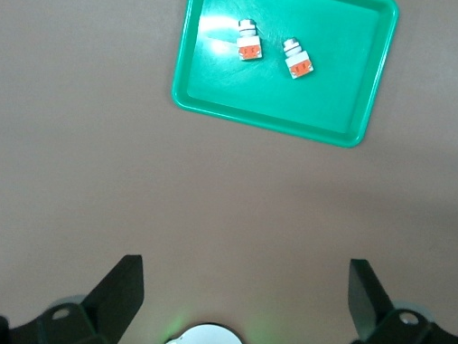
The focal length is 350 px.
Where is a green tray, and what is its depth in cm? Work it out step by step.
Position in the image: (338, 99)
Edge pixels: (183, 27), (381, 75)
Size in the image = √((381 - 183)² + (75 - 27)²) = 204 px
True size ≈ 33.8 cm
Depth = focal length × true size / size in the image = 350 × 33.8 / 204 = 58.0 cm
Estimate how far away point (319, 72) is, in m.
0.606
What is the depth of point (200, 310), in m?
0.708
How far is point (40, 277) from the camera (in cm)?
70.0
